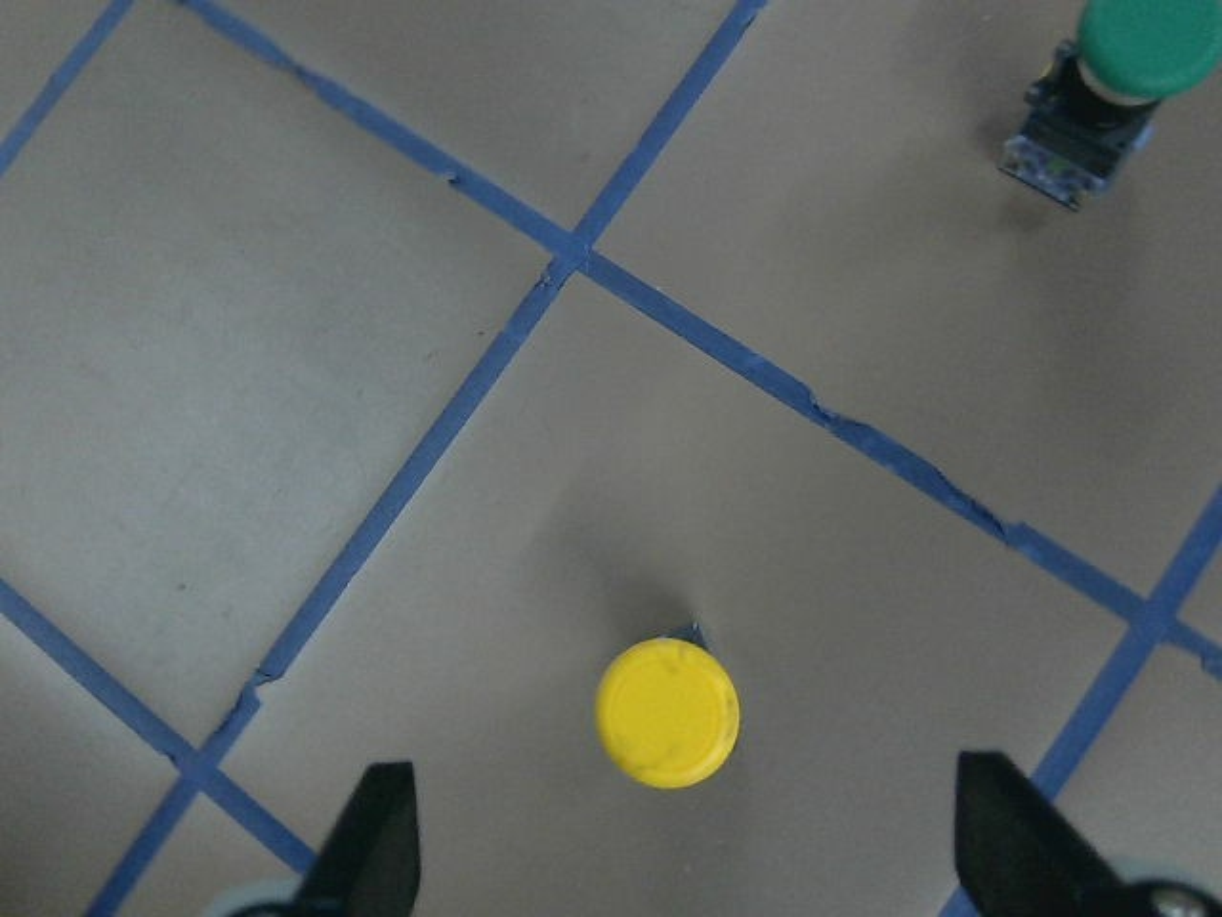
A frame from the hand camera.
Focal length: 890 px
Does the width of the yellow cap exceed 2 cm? Yes.
